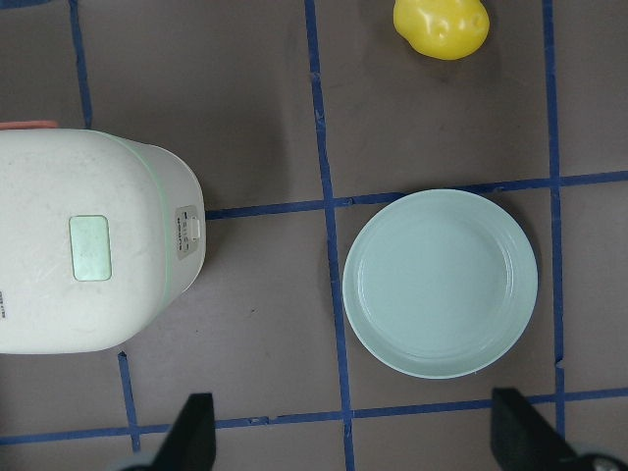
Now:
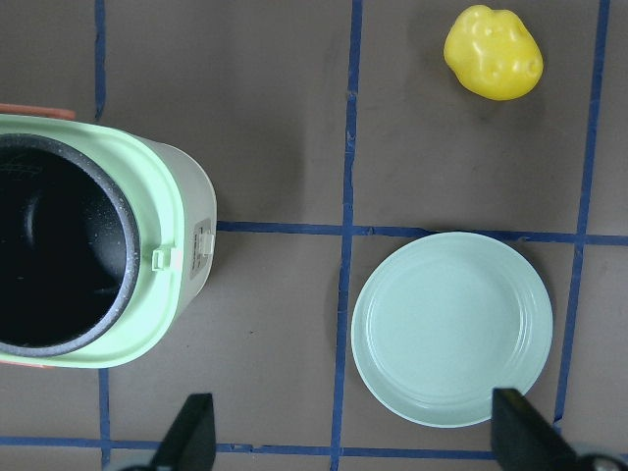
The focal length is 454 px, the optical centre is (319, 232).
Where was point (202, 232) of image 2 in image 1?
[187, 216]
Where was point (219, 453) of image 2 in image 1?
[238, 430]
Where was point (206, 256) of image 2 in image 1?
[195, 240]
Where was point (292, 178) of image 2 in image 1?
[271, 161]
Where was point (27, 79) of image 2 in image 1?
[21, 105]
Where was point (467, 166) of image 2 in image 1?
[434, 127]
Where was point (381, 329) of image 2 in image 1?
[373, 292]
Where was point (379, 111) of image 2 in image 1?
[342, 87]
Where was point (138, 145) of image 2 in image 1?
[114, 141]
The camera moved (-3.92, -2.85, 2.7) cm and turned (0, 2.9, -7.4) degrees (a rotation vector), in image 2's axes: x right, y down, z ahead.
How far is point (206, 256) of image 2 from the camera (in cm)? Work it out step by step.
Match in image 1: (195, 240)
Lens distortion: small
With the camera's turn undone = (195, 240) rotated by (0, -2.9, 7.4) degrees = (170, 222)
Shift in x = 170 - 206 = -36 px
Pixels from centre = 170 - 319 = -149 px
Depth = (focal length × move right - pixels from centre × move ahead) / shift = (454 × (-3.92) - (-149) × 2.7) / (-36) = (-1779.68 - (-402.3)) / (-36) = -1377.38 / (-36) = 38.3 cm
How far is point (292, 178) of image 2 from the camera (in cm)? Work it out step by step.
Match in image 1: (271, 161)
Lens distortion: small
With the camera's turn undone = (271, 161) rotated by (0, -2.9, 7.4) degrees = (257, 153)
Shift in x = 257 - 292 = -35 px
Pixels from centre = 257 - 319 = -62 px
Depth = (focal length × move right - pixels from centre × move ahead) / shift = (454 × (-3.92) - (-62) × 2.7) / (-35) = (-1779.68 - (-167.4)) / (-35) = -1612.28 / (-35) = 46.1 cm
